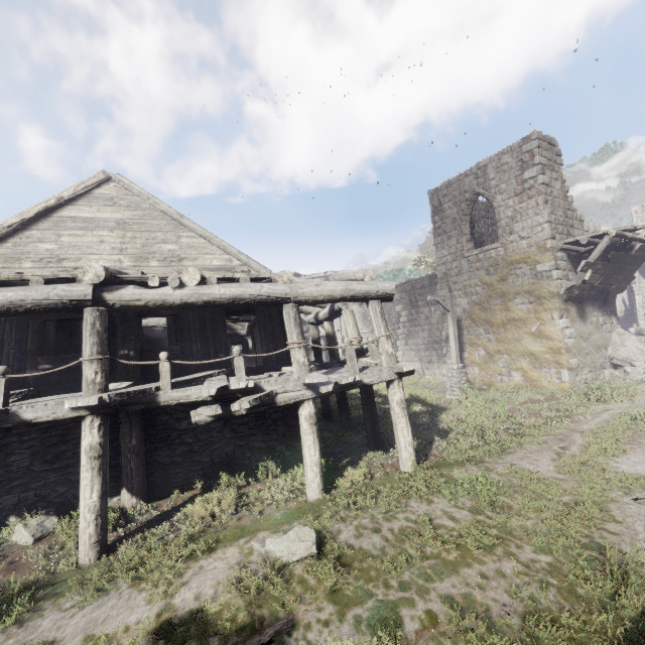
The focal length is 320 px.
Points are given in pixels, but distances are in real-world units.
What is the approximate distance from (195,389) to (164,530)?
9.30ft

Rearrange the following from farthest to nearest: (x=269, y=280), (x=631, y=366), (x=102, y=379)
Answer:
(x=631, y=366) → (x=269, y=280) → (x=102, y=379)

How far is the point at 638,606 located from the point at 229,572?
5089 millimetres

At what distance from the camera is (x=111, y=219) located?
30.1 feet

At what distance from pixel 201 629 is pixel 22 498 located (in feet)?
20.4

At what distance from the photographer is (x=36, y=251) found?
337 inches

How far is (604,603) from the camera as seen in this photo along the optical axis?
3770 millimetres

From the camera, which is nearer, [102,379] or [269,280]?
[102,379]

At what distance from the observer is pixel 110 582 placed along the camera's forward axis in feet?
16.2

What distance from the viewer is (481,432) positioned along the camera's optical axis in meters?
11.0

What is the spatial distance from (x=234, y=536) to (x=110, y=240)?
8.26 m

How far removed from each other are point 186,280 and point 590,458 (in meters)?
10.1

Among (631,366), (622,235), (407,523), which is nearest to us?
(407,523)

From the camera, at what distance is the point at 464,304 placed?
1741 centimetres

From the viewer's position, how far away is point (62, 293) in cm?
637

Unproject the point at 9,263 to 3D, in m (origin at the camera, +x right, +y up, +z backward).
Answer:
(-8.12, 1.53, -8.37)

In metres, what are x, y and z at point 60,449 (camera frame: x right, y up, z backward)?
(-6.20, -3.02, -7.65)

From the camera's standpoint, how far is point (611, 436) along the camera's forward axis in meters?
8.28

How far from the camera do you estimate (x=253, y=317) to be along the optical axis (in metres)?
17.3

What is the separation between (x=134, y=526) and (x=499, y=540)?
7090 mm

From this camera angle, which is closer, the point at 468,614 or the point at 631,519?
the point at 468,614

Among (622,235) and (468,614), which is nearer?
(468,614)

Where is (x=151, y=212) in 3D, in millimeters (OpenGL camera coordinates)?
(-5028, 3248, -9492)
